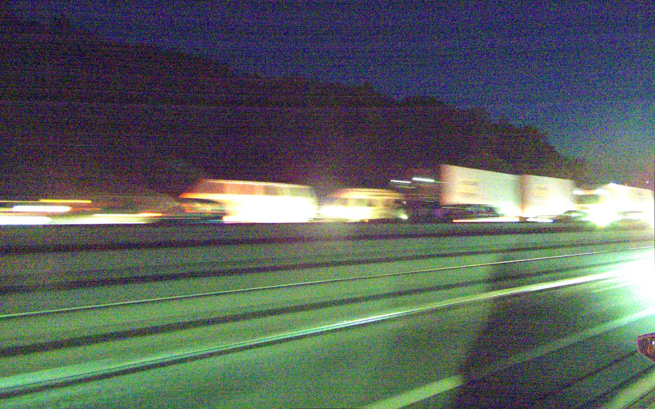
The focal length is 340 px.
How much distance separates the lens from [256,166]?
75.7m

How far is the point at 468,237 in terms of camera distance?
12.2 feet

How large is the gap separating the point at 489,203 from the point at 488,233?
20554 mm

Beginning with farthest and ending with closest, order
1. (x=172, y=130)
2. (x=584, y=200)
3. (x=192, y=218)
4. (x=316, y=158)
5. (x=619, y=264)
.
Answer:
(x=316, y=158) > (x=172, y=130) > (x=584, y=200) > (x=192, y=218) > (x=619, y=264)

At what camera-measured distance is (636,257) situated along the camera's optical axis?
19.8 ft

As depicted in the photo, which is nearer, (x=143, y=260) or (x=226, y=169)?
(x=143, y=260)

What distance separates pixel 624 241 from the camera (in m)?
5.71

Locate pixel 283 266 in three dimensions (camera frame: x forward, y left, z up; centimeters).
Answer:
(253, 35, -43)

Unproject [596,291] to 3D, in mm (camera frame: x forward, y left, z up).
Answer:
(5608, -4446, -1356)

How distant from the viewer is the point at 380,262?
117 inches

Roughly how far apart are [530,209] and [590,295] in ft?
75.4

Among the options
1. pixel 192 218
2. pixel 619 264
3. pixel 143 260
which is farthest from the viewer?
pixel 192 218

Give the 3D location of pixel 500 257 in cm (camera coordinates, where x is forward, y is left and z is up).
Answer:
(387, -197, -56)

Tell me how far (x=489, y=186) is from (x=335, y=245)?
74.0 ft

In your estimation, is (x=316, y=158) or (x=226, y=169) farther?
(x=316, y=158)

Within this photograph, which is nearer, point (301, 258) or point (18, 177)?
point (301, 258)

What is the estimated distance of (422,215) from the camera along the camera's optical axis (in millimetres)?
8489

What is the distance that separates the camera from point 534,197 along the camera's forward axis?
1005 inches

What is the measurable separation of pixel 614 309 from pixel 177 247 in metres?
5.81

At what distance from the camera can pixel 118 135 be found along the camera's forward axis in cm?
6780

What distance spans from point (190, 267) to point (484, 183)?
22985 mm

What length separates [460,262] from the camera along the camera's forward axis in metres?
3.51

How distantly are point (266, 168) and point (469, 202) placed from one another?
52477 millimetres
